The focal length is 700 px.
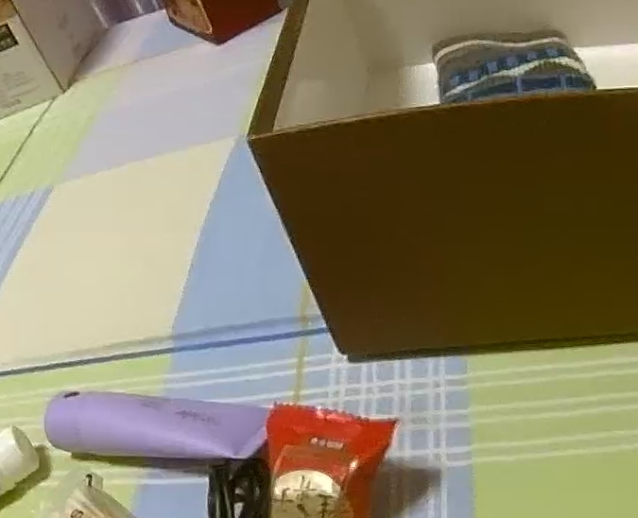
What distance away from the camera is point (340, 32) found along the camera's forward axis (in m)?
0.39

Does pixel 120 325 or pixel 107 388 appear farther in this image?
pixel 120 325

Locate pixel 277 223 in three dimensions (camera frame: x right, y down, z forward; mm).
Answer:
(-23, -20, 392)

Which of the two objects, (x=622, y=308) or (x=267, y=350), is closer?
(x=622, y=308)

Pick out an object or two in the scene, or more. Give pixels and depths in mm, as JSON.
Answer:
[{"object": "glossy red snack packet", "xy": [319, 509], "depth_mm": 227}, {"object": "folded grey-blue striped cloth", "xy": [515, 65], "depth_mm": 382}]

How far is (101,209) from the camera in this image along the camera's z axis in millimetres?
460

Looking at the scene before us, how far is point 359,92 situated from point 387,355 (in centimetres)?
17.9

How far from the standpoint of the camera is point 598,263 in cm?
24.8

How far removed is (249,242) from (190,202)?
0.213ft

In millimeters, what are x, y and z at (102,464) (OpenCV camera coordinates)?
(-101, 92, 308)

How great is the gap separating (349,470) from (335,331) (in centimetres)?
7.7

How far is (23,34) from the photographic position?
1.890 ft

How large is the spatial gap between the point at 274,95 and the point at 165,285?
0.16m

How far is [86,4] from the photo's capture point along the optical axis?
69.1 cm

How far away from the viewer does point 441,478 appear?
25.6 centimetres

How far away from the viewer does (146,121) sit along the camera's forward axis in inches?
20.82

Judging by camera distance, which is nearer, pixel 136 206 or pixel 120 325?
pixel 120 325

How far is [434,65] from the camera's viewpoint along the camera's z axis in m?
0.45
